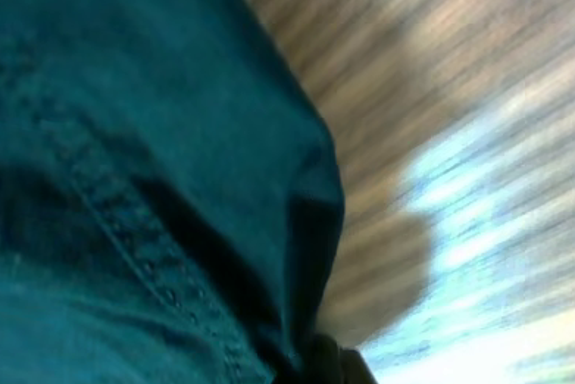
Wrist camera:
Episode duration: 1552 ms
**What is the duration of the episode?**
The episode duration is 1552 ms.

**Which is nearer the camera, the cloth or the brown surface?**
The cloth is nearer the camera, with the brown surface behind it.

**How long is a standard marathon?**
A standard marathon is about 42.2 kilometres long.

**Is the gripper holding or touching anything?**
The dark tips at the bottom edge appear to be touching or gripping the teal fabric.

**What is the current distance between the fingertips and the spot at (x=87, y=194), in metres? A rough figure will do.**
About 0.07 m.

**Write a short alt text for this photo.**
A blurry close-up of dark teal fabric with a stitched seam, above a shiny brown wood-look surface.

